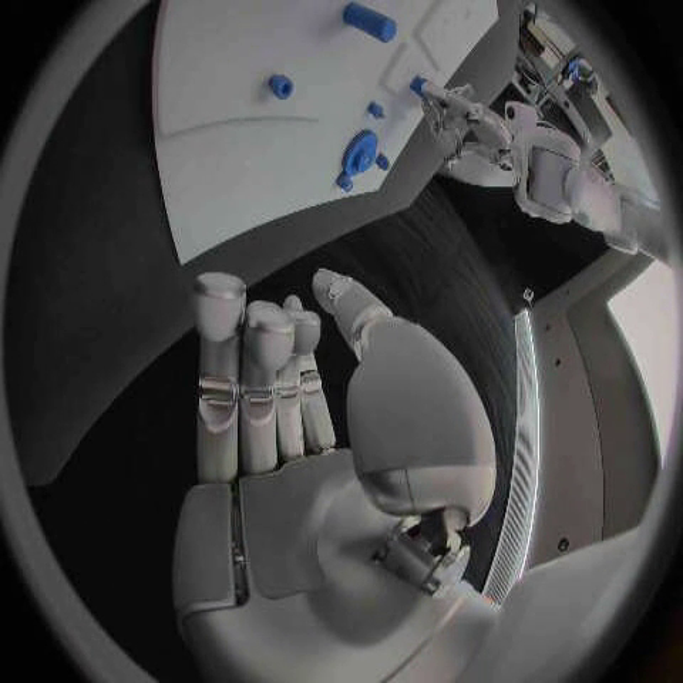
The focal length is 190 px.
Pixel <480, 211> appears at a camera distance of 1972 millimeters.
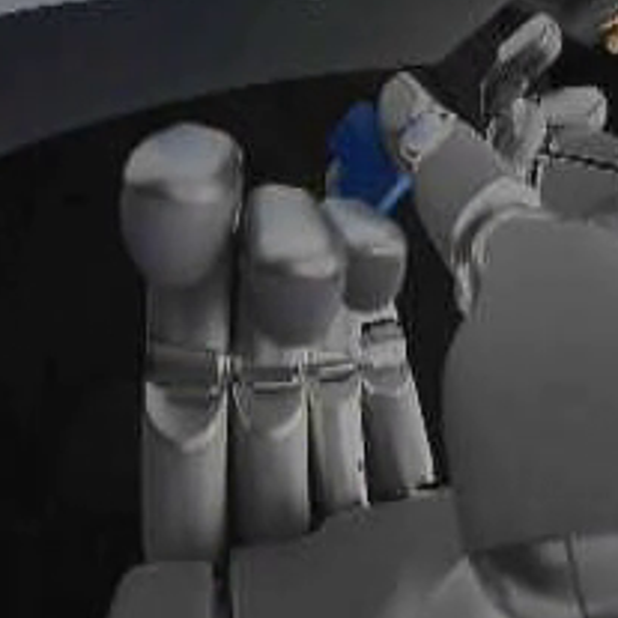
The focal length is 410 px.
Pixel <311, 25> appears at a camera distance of 349 millimeters.
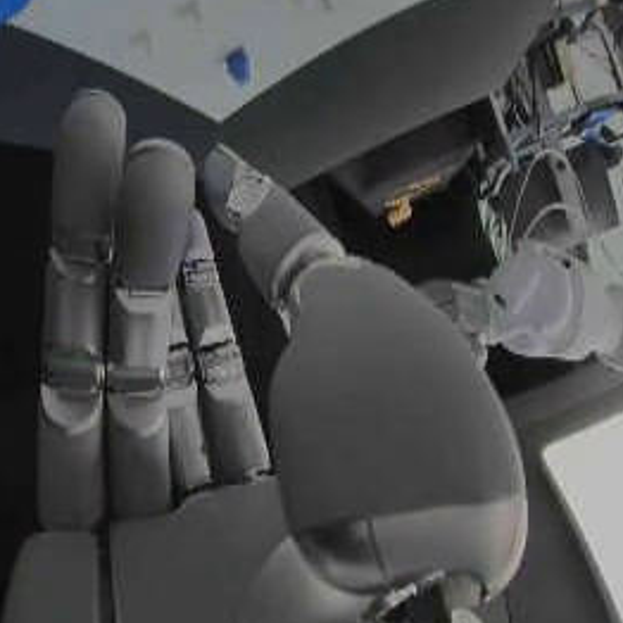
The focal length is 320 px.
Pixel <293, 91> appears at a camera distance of 350 millimeters.
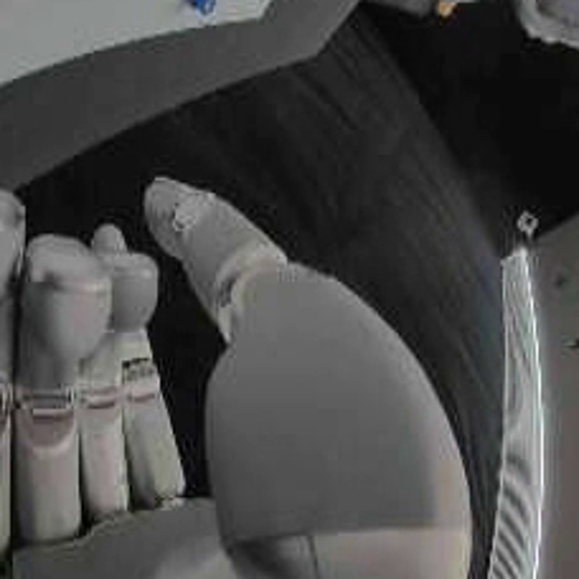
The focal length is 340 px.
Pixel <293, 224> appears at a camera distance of 1057 millimeters.
